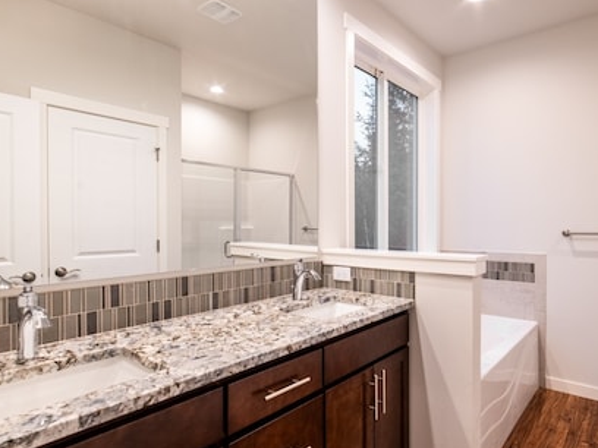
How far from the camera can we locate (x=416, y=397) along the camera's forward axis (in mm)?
1693

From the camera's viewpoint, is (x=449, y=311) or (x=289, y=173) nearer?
(x=449, y=311)

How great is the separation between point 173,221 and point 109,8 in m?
0.75

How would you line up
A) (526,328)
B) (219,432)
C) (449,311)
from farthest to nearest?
(526,328)
(449,311)
(219,432)

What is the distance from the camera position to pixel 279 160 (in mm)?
2041

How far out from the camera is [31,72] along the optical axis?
1344 millimetres

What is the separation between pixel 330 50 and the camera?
7.37 ft

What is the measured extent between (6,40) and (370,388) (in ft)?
5.25

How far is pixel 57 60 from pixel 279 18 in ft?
3.52

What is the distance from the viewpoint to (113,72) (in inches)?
59.6

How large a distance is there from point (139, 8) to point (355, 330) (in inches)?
55.4

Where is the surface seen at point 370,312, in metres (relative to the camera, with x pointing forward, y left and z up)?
(1.51, -0.29, -0.35)

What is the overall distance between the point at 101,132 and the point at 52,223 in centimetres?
34

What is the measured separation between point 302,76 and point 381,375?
1.52m

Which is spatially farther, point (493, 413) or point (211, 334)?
point (493, 413)

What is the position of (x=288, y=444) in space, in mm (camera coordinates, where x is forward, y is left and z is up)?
(1169, 27, -669)

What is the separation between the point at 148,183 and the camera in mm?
1576

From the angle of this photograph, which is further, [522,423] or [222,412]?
[522,423]

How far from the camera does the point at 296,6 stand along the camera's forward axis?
2.12 metres

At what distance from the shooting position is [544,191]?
8.83 feet

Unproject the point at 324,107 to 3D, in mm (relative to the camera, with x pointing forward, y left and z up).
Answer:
(2194, -158, 621)

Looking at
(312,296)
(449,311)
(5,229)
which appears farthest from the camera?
(312,296)

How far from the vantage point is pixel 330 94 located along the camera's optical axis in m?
2.23
